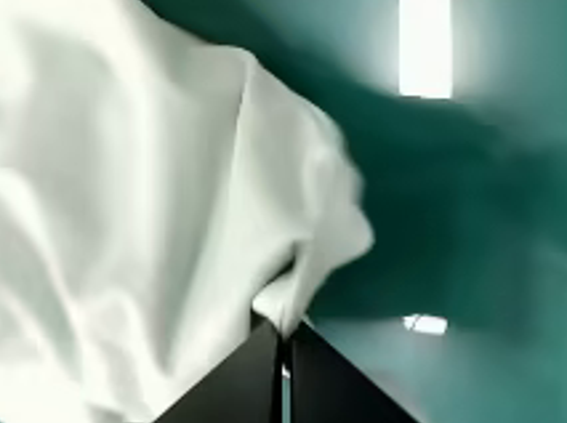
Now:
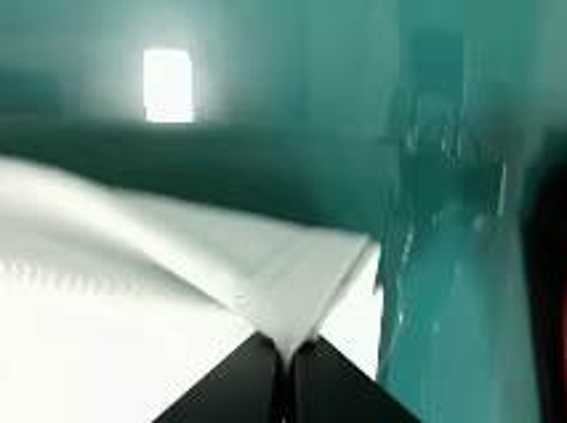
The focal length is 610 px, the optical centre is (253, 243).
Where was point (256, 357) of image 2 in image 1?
on the gripper
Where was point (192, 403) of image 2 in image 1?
on the gripper
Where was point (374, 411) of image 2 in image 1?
on the gripper
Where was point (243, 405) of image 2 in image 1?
on the gripper
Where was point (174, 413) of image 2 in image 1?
on the gripper
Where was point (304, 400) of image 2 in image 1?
on the gripper
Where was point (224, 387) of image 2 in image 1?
on the gripper
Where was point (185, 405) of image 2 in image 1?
on the gripper
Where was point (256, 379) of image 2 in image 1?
on the gripper
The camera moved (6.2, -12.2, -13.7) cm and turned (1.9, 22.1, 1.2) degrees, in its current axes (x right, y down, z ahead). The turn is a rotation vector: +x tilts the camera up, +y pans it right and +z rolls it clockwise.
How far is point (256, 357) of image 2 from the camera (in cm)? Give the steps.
In image 1: it moves with the camera, so can't triangulate
Estimated depth ~ 13.6 cm
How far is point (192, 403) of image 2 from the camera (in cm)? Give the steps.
In image 1: it moves with the camera, so can't triangulate
Estimated depth ~ 11.5 cm
